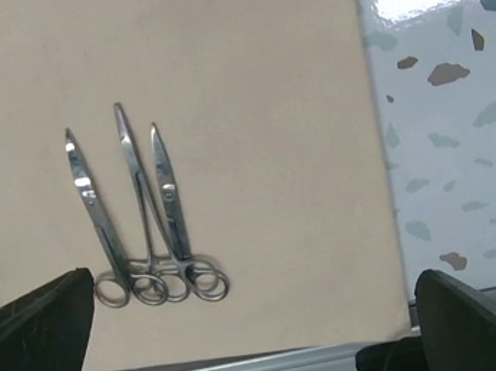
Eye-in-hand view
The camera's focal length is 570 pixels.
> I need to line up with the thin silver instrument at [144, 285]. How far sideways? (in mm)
79 left
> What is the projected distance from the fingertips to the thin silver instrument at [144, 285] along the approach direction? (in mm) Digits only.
132
